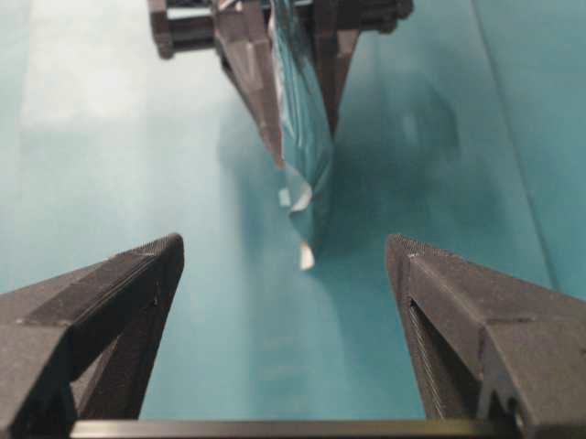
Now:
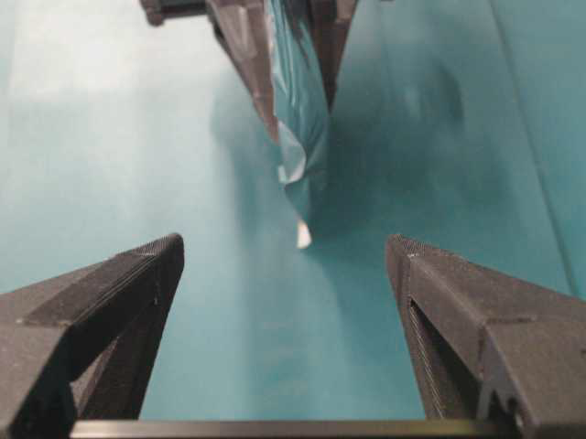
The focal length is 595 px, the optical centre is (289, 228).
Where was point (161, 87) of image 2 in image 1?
[168, 114]
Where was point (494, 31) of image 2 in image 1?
[486, 64]
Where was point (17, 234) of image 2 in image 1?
[27, 254]
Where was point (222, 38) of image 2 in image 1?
[229, 71]
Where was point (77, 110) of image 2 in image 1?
[86, 135]
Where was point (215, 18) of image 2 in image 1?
[223, 52]
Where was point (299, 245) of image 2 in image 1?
[302, 267]
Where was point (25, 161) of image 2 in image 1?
[35, 184]
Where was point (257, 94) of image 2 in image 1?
[263, 124]
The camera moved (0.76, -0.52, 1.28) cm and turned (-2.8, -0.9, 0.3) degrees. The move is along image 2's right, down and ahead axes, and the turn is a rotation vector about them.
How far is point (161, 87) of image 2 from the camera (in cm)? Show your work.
Match in image 1: (168, 114)
Lens distortion: small
With the camera's turn undone = (168, 114) rotated by (2.8, 0.9, -0.3) degrees = (176, 85)
Parallax in x = 176 − 161 = 15 px
Pixels from centre = 176 − 289 = -113 px
Depth = (focal length × move right − pixels from centre × move ahead) ÷ parallax = (595 × 0.76 − (-113) × 1.28) ÷ 15 = (452.2 − (-144.64)) ÷ 15 = 596.84 ÷ 15 = 39.8 cm
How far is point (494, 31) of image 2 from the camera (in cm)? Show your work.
Match in image 1: (486, 64)
Lens distortion: small
With the camera's turn undone = (486, 64) rotated by (2.8, 0.9, -0.3) degrees = (499, 30)
Parallax in x = 499 − 494 = 5 px, too small to triangulate
Depth by eye ≈ 38.7 cm
